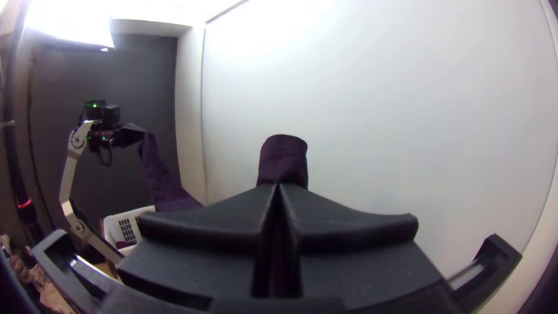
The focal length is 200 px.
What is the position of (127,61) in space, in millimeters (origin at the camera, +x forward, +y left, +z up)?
(1183, 1229, 580)

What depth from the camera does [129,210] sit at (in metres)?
1.305

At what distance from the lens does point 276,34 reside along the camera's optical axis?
792mm

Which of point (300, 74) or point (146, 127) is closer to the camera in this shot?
point (300, 74)

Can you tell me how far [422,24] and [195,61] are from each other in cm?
135.4

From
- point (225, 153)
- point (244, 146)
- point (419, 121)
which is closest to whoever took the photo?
point (419, 121)

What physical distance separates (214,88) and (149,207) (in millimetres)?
902

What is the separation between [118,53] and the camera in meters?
1.112

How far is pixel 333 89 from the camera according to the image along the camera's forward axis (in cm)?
66.5

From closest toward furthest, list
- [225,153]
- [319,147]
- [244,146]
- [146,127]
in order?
[319,147] < [244,146] < [225,153] < [146,127]

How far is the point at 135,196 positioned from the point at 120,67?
43.53 inches

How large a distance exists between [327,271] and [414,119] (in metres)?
0.611

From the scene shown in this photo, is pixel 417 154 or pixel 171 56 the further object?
pixel 171 56

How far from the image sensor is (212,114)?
3.867 feet

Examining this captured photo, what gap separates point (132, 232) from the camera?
0.904 metres

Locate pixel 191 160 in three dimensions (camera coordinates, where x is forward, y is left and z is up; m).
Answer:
(1.472, 0.699, -0.213)

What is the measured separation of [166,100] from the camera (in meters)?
1.524

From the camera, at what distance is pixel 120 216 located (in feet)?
2.849

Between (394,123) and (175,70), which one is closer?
(394,123)

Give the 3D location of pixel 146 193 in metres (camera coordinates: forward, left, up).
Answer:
(1.435, 1.190, -0.541)

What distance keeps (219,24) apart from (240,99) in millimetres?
535

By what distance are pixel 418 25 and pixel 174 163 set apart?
1968 millimetres

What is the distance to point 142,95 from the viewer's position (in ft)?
4.420
